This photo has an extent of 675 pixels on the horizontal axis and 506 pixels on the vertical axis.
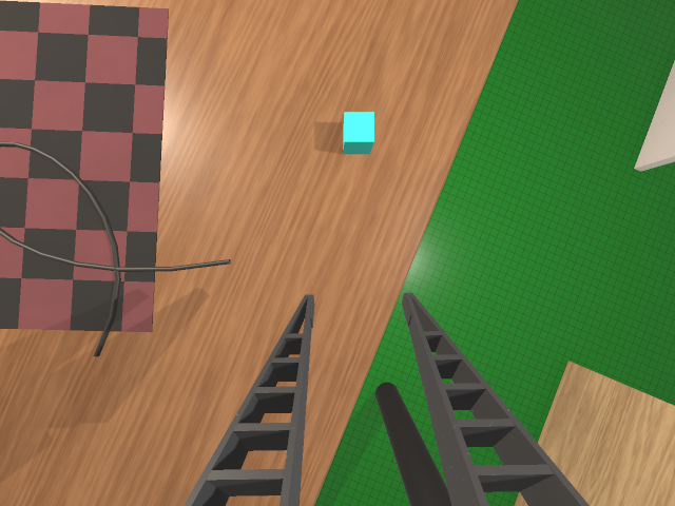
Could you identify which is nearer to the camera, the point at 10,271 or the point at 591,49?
the point at 10,271

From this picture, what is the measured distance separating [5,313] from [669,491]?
4.451 feet

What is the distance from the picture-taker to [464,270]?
1001mm

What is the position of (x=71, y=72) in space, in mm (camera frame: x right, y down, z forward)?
(-285, -193, 269)

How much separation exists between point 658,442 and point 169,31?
4.488ft

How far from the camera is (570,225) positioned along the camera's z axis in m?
1.015

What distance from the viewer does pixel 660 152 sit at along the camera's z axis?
0.951 meters

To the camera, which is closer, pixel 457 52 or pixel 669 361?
pixel 457 52

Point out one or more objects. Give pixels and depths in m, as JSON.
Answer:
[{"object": "block", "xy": [358, 133], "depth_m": 0.244}]

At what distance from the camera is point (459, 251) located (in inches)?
39.48

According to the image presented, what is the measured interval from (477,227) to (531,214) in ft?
0.742

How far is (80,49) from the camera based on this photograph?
27.0cm

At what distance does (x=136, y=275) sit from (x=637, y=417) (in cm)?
128.8

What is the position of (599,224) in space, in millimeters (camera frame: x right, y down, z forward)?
(1061, -117, 1018)

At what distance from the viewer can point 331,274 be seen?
0.269 meters

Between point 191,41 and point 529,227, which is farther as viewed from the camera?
point 529,227

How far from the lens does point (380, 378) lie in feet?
3.221

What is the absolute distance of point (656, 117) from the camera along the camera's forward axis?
1.019m
